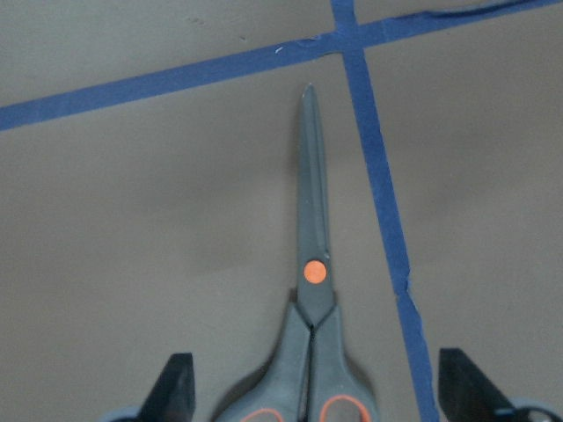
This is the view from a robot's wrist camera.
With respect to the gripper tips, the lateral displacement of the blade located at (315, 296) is 0.2 centimetres to the right.
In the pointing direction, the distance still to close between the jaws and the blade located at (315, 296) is 2.6 centimetres.
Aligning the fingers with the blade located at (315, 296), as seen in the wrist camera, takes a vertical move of 1.7 centimetres up.
